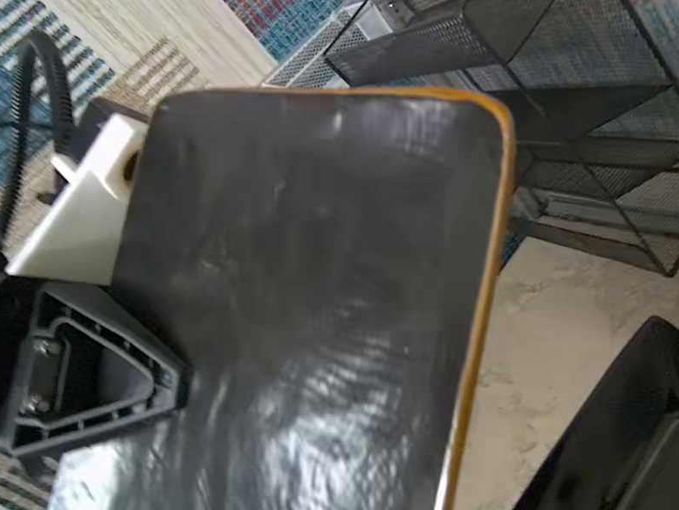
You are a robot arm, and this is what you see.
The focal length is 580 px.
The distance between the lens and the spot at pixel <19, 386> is 27.1 centimeters.
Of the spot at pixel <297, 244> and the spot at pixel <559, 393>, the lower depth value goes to the spot at pixel <297, 244>.
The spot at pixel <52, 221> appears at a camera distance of 29.5 centimeters.
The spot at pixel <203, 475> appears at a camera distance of 22.2 centimeters.
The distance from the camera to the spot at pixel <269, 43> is 76.2 centimeters.
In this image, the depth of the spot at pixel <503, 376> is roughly 68.3 centimeters.
